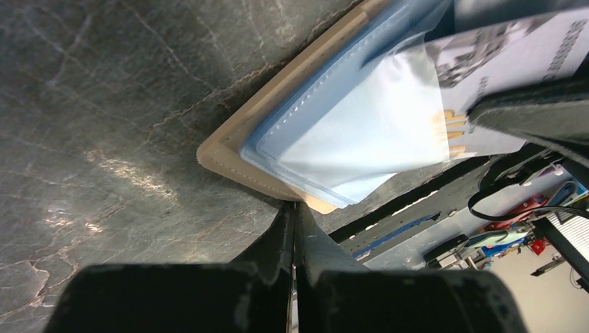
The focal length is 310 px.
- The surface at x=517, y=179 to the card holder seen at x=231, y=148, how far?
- They're about 0.31 m apart.
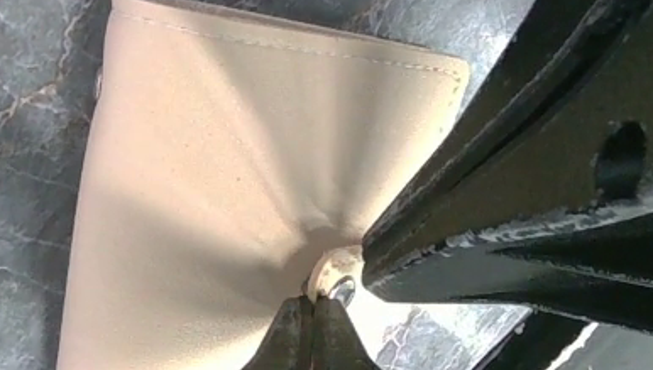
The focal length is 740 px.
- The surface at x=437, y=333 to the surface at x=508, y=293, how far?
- They're about 0.08 m apart.
